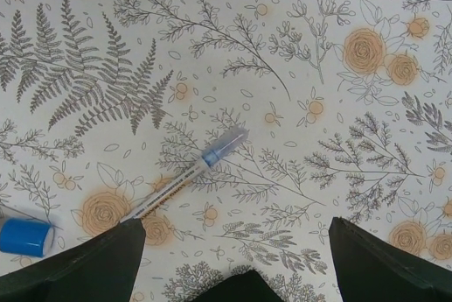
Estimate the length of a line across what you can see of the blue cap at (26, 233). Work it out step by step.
True size: about 2.5 cm
Edges: (23, 254), (28, 221)
Apparent size = sqrt((28 - 23)^2 + (254 - 221)^2) = 33 px
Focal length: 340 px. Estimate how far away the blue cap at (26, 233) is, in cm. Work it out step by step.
Distance = focal length * true size / apparent size = 340 * 2.5 / 33 = 25.8 cm
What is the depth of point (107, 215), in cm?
29.0
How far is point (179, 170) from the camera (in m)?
0.293
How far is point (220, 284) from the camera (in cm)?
29.9
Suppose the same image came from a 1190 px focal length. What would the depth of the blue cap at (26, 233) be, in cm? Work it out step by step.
Distance = focal length * true size / apparent size = 1190 * 2.5 / 33 = 90.2 cm
